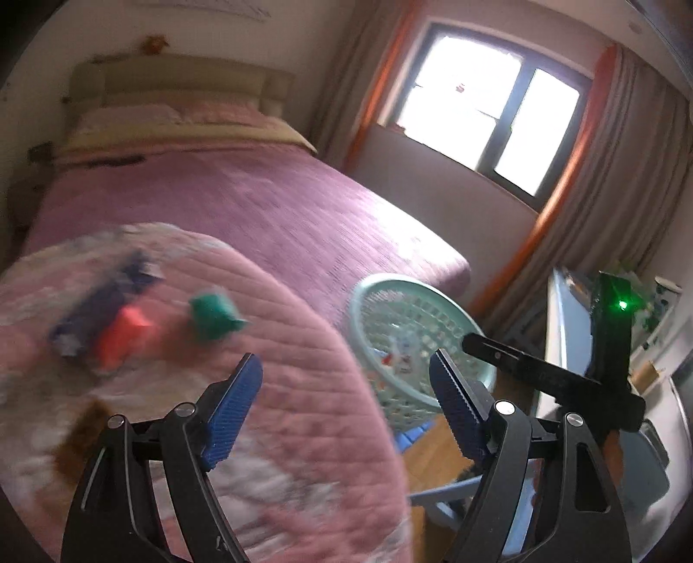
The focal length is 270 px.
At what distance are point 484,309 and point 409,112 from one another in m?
1.760

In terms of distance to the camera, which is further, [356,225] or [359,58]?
[359,58]

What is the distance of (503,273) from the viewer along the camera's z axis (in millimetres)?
1583

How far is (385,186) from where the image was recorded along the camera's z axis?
2.104m

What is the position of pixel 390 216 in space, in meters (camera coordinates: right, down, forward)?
(0.215, -0.352, 1.289)

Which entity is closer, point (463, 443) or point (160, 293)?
point (463, 443)

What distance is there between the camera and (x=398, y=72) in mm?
1719

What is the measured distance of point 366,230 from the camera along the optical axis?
104.6cm

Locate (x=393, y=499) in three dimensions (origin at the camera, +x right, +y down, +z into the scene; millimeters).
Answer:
(38, 180, 170)

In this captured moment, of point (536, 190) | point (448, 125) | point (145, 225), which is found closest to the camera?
point (145, 225)

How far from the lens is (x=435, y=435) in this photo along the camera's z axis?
1.023 m

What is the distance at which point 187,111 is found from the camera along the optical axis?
3.811 ft

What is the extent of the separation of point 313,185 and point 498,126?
1484 millimetres

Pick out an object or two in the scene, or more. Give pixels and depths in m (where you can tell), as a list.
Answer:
- bed (243, 203): 0.873 m
- padded headboard (173, 85)
- bright window (489, 113)

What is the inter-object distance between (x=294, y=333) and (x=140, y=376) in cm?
16.4

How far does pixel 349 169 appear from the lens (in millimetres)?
2277

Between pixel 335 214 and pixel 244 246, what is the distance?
484 millimetres

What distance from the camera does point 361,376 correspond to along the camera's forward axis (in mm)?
258
